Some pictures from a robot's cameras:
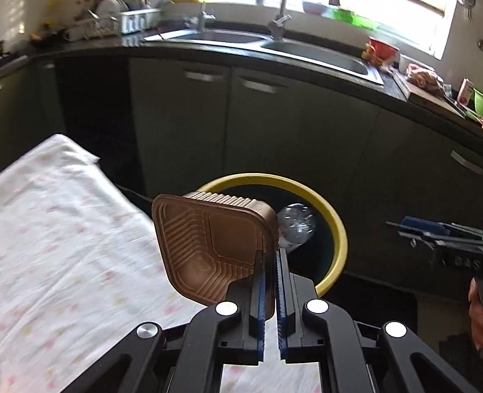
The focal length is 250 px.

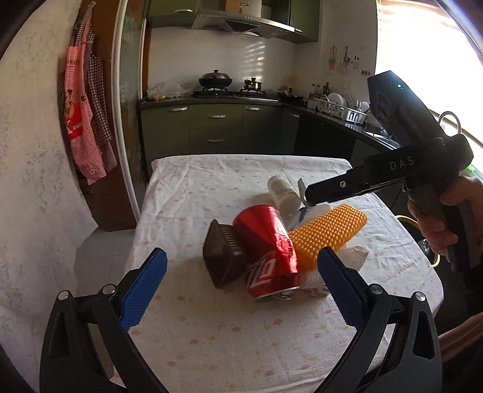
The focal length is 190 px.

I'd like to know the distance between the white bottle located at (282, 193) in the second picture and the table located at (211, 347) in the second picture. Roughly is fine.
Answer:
approx. 0.27 m
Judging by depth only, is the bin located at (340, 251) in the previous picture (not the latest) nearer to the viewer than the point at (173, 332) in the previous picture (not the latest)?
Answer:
no
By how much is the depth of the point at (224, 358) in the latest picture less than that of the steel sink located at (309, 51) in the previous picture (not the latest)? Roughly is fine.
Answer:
0.70 m
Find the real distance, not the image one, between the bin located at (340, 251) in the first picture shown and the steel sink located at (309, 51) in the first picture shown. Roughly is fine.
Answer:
approx. 0.84 m
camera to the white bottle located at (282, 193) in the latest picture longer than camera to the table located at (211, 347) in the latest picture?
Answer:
yes
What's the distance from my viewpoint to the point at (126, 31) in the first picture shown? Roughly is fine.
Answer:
approx. 0.92 m
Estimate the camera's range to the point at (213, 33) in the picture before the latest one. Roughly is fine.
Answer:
approx. 0.93 m
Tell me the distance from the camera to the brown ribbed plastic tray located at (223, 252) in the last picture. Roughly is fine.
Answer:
approx. 0.20 m
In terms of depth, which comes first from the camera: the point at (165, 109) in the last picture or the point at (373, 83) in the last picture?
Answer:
the point at (373, 83) in the last picture
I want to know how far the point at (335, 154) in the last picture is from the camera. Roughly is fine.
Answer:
approx. 1.12 m
